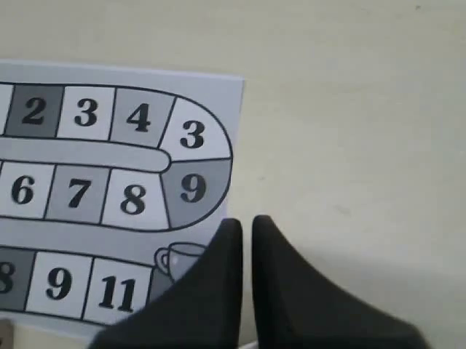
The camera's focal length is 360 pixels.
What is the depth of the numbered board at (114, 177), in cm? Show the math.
Physical span ≈ 19.8 cm
Endpoints: (105, 324), (121, 68)
Span in the image = √((121 − 105)² + (324 − 68)²) = 256 px
Depth = focal length × physical span / span in the image = 360 × 19.8 / 256 = 27.8 cm
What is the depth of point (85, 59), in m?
0.306
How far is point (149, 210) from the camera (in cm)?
27.2
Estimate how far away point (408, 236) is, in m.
0.245
